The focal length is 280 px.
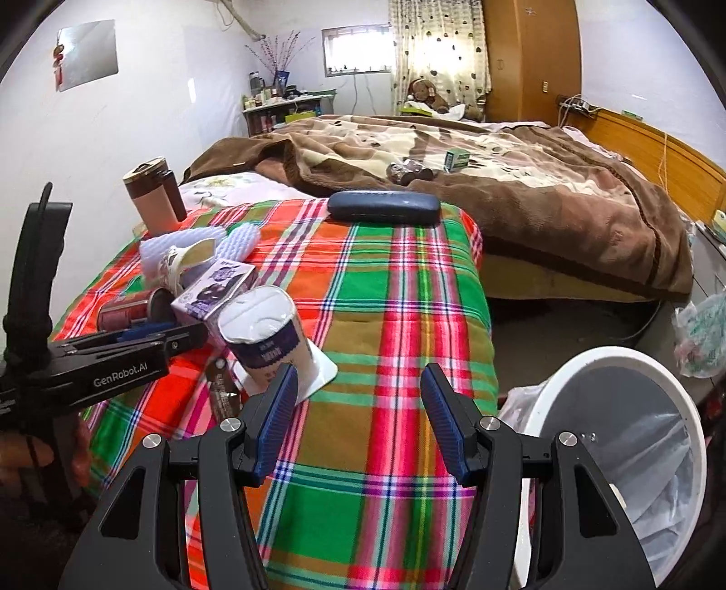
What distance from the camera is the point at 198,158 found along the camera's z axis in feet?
2.63

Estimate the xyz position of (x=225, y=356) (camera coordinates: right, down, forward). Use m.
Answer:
(-0.103, 0.043, 0.204)

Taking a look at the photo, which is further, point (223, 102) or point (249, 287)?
point (223, 102)

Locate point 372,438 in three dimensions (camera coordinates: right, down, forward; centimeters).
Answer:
(1.0, 8.1, 15.1)

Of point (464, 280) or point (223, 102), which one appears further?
point (223, 102)

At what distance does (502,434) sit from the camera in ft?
0.23

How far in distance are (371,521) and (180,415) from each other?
15.0 cm

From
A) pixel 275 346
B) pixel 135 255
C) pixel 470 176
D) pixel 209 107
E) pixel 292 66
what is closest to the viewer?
pixel 275 346

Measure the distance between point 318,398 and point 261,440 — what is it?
0.11 meters

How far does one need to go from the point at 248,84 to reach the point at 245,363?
2748 mm

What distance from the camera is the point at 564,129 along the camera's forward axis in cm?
111.7

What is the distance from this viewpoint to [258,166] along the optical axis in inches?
30.67

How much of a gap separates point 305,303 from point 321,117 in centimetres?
171.7

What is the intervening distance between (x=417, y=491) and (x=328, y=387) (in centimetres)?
8.9

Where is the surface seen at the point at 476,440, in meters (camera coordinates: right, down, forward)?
(0.036, 0.041, 0.070)

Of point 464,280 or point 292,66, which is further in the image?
point 292,66

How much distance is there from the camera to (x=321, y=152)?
838 mm

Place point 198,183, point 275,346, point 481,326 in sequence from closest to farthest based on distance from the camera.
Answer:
point 275,346
point 481,326
point 198,183

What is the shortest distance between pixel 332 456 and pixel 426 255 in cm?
21.1

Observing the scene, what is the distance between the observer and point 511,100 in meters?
1.41

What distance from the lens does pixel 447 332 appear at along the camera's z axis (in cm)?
20.1

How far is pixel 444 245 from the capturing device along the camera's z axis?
292mm

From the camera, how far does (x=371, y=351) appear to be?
0.20 metres
